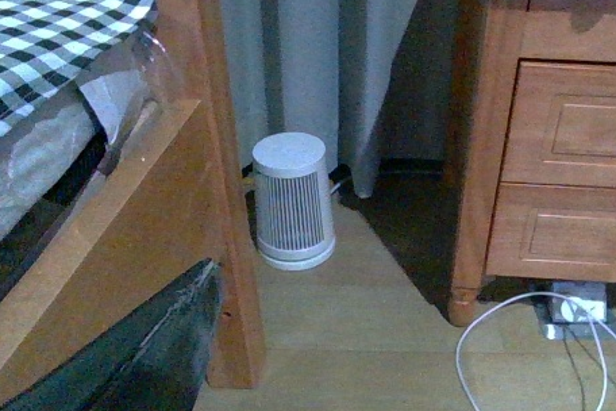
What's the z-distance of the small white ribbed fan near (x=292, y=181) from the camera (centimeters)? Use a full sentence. Relative to the camera, the small white ribbed fan near (x=292, y=181) sits at a depth of 79.3cm.
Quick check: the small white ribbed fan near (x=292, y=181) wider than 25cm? No
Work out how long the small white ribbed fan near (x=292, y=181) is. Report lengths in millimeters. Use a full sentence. End to end, the small white ribbed fan near (x=292, y=181) spans about 218mm.
